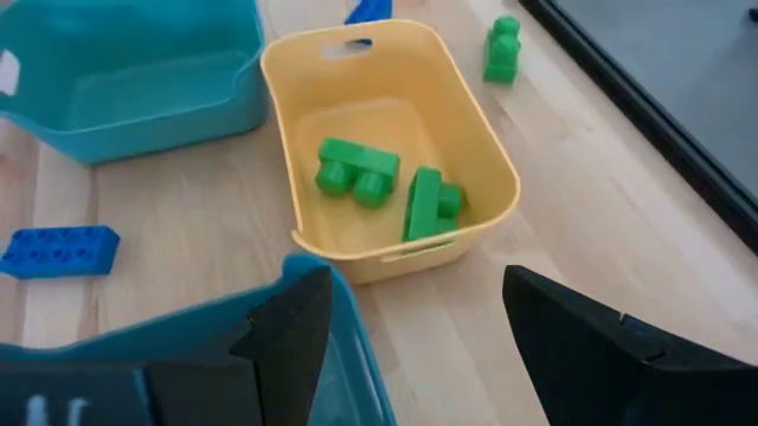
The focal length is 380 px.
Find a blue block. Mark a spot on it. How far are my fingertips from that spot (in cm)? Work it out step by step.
Where the fingertips would meet: pixel (418, 278), depth ~ 10.9 cm
Blue block: pixel (51, 252), depth ~ 26.0 cm
Forward = object depth - fingertip depth = 26.0 - 10.9 = 15.1 cm
Right of the fingertips ~ -23.8 cm
Down from the fingertips ~ 0.8 cm
Straight-line distance = sqrt(forward**2 + right**2 + down**2) = sqrt(15.1**2 + (-23.8)**2 + 0.8**2) = 28.2 cm
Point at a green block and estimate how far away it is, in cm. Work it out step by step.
Pixel: (359, 167)
Edges: (321, 164), (395, 184)
Apparent span = sqrt((395 - 321)**2 + (184 - 164)**2) = 77 px
True span ~ 5.9 cm
Depth = focal length * true span / apparent span = 380 * 5.9 / 77 = 29.1 cm
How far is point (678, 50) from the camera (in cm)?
178.0
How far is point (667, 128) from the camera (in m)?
0.343
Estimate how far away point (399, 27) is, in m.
0.311
